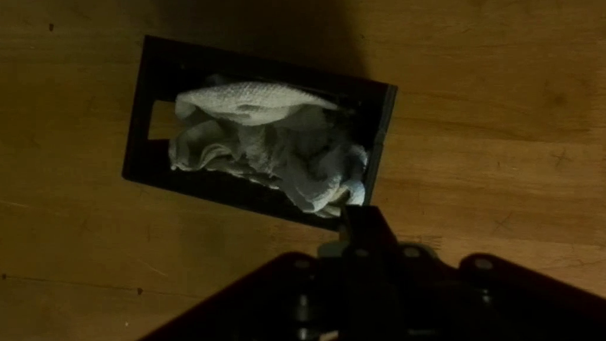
What's the camera's distance to the towel seen at x=257, y=136? -> 24.5 cm.
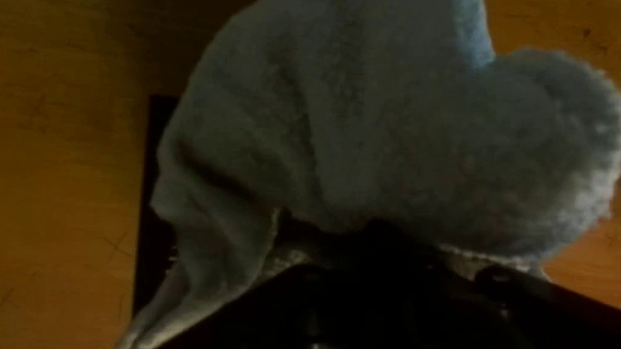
What's the camera's distance to the spot at x=588, y=305? -> 11.1 cm.
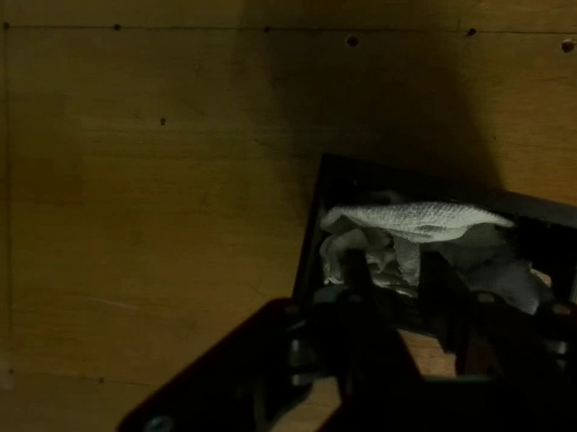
What's the camera's distance to the spot at x=196, y=56? -> 36.8 cm.
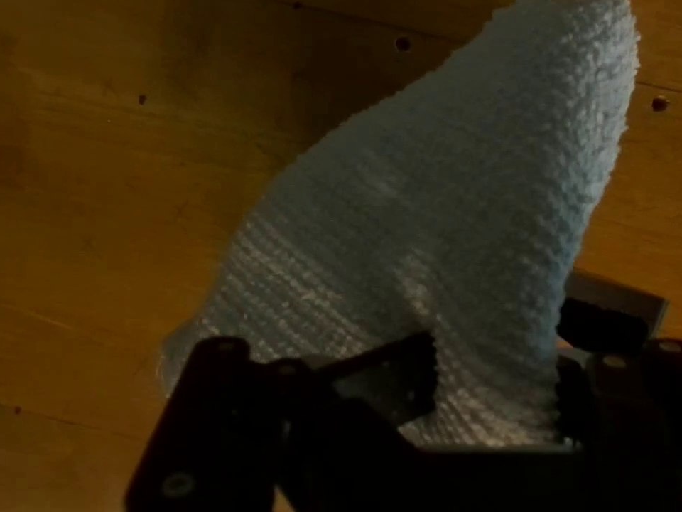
What's the camera's distance to the towel seen at x=448, y=198? -> 14.7 cm.
